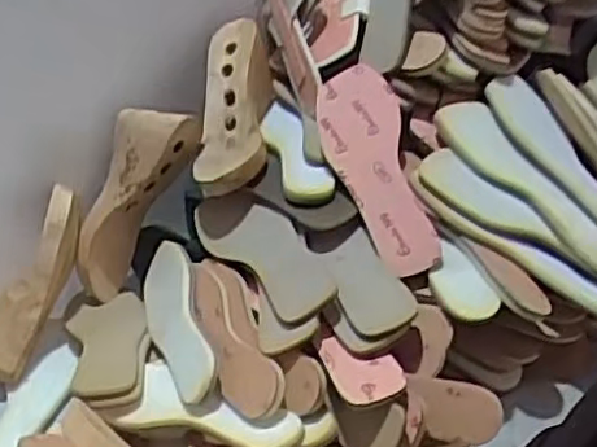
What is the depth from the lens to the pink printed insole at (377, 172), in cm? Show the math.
Opposite edges: (345, 69), (404, 278)
Physical size across the line of sight: about 21.3 cm
Size in pixels = sqrt((404 - 345)^2 + (278 - 69)^2) = 217 px
Focal length: about 860 px
Depth = focal length * physical size / size in pixels = 860 * 21.3 / 217 = 84.4 cm
